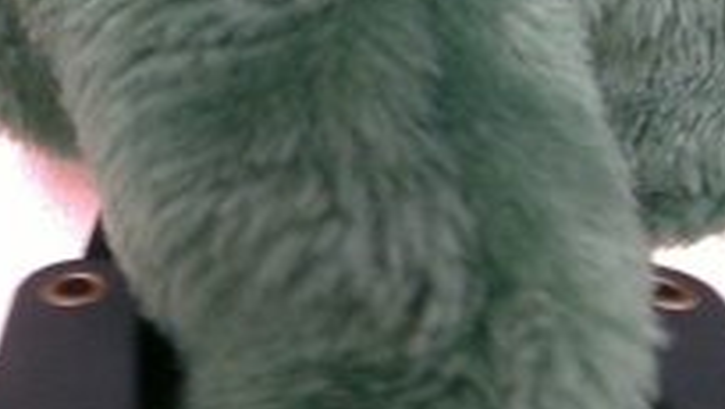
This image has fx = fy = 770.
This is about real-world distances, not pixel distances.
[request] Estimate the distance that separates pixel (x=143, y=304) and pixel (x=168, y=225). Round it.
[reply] 1 centimeter
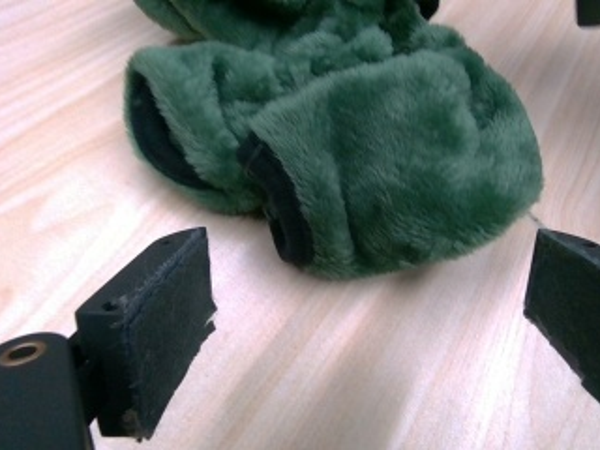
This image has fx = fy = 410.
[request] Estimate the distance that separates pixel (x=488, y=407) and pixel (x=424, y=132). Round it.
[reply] 9 centimeters
